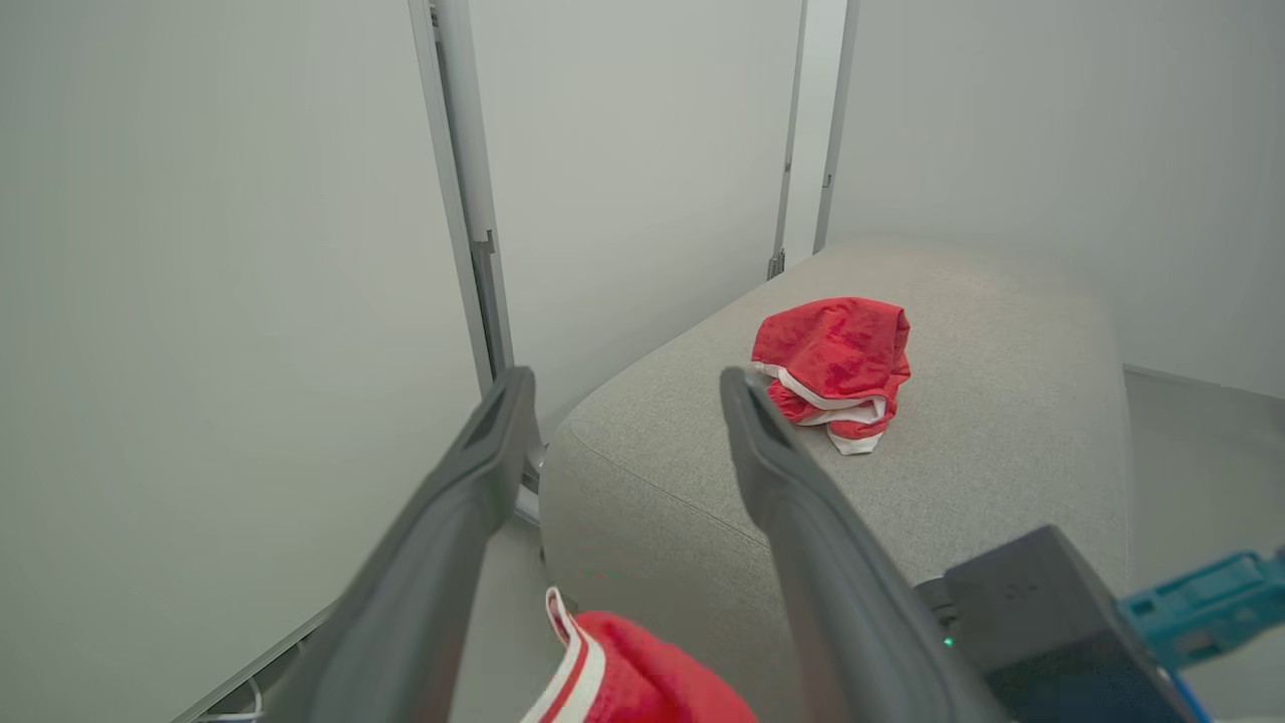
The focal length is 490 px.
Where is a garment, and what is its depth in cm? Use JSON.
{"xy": [831, 342], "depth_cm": 47.6}
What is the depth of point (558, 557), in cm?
59.1
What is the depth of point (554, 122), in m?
0.74
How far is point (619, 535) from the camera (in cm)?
48.8
